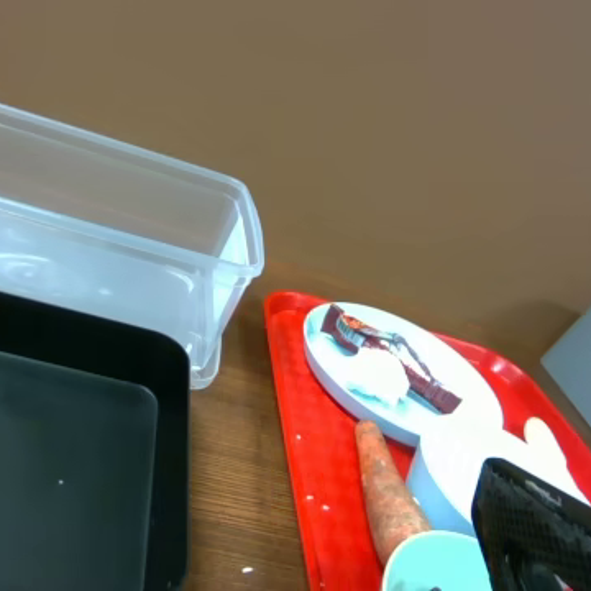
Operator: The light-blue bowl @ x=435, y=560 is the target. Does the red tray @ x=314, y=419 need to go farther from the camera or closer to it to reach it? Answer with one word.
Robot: closer
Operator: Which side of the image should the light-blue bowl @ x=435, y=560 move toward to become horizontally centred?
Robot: left
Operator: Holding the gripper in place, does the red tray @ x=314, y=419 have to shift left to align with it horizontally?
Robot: yep
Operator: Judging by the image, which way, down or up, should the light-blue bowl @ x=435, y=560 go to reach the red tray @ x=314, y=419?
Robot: up
